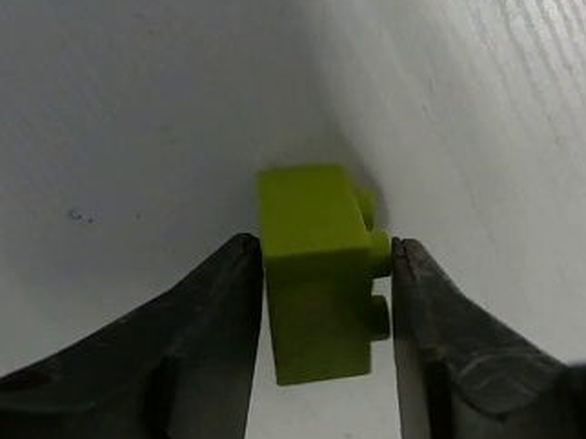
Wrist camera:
So how far away from us is the olive-green lego at pixel (310, 221) in this picture (cm)?
Answer:
The olive-green lego at pixel (310, 221) lies at roughly 14 cm from the camera.
Does the camera see the spot at (8, 288) from a shorter distance than the spot at (104, 108)?
Answer:
no
Camera-to-spot at (190, 367) range (cm)?
Answer:
The camera is separated from the spot at (190, 367) by 10 cm.
Could you work out the distance between the olive-green lego at pixel (310, 221) and the spot at (28, 259) (cm)?
Answer:
From the olive-green lego at pixel (310, 221) to the spot at (28, 259) it is 7 cm.
Less than 31 cm from the camera: is that where the spot at (212, 6) is?
Answer:
yes
